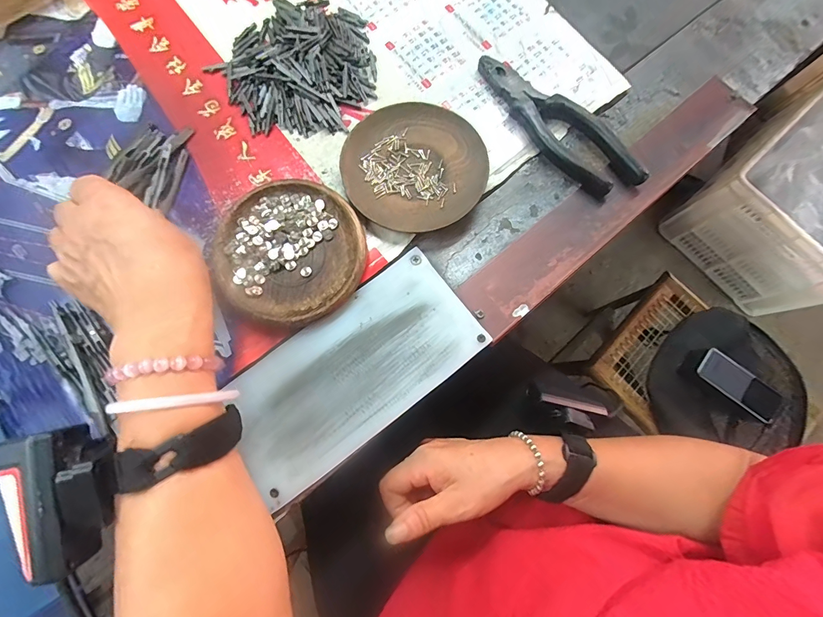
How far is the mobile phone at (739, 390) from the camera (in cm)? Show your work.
Edges: (702, 358), (777, 412)
Real size across the line of sight ≈ 14.5 cm
Apparent size = sqrt((777 - 702)^2 + (412 - 358)^2) = 92 px
Focal length ≈ 380 px
Distance from the camera = focal length * real size / apparent size = 380 * 14.5 / 92 = 59.9 cm
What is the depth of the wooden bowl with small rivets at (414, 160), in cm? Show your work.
Edges: (339, 167), (489, 167)
Real size across the line of sight ≈ 12.3 cm
Apparent size = 489 - 339 = 150 px
Distance from the camera = focal length * real size / apparent size = 380 * 12.3 / 150 = 31.2 cm
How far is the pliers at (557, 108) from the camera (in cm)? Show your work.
Edges: (479, 57), (631, 186)
Real size across the line of sight ≈ 17.1 cm
Apparent size = sqrt((631 - 479)^2 + (186 - 57)^2) = 199 px
Distance from the camera = focal length * real size / apparent size = 380 * 17.1 / 199 = 32.7 cm
